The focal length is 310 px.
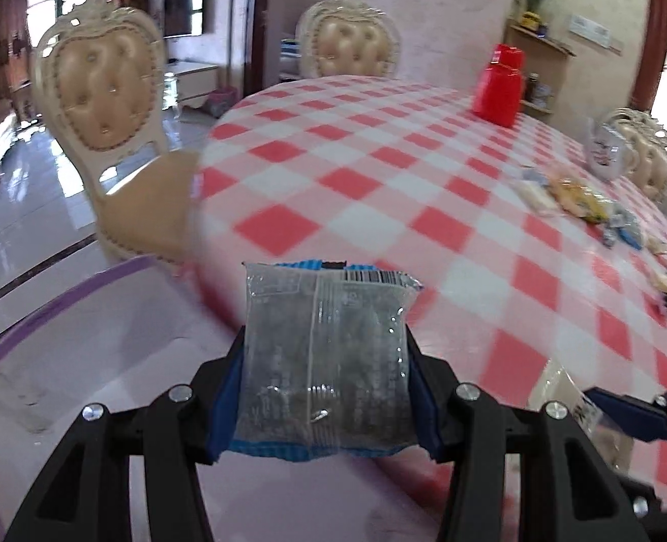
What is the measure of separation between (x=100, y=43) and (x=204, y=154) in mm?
748

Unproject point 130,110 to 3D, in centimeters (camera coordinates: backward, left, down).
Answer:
(-74.4, 64.1, -50.1)

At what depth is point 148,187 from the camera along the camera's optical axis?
78.7 centimetres

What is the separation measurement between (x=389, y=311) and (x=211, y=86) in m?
3.180

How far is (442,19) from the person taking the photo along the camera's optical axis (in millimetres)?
1104

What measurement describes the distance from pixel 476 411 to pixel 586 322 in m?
0.260

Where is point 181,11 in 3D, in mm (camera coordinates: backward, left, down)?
(-2342, 1726, -2934)

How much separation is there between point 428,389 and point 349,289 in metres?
0.044

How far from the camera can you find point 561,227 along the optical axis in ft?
1.148

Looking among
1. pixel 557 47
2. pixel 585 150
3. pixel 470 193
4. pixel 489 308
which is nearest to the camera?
pixel 489 308

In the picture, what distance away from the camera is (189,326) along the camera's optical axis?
0.673ft

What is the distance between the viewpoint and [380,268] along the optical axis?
0.806 ft

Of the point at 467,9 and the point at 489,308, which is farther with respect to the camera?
the point at 467,9

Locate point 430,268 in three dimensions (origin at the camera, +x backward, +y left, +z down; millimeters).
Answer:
(-253, -81, -1)

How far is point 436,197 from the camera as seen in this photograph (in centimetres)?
34.3

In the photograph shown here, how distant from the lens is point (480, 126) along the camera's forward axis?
64.1 centimetres

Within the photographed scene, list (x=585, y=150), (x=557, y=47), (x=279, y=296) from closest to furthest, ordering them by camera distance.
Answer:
(x=279, y=296)
(x=585, y=150)
(x=557, y=47)

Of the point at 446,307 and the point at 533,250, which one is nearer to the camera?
the point at 446,307

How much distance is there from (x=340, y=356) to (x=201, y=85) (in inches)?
123.68

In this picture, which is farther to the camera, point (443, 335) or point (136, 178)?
point (136, 178)

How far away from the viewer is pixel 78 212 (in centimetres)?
140.1

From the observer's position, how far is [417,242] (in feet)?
0.902

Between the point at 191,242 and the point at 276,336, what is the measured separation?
0.197m
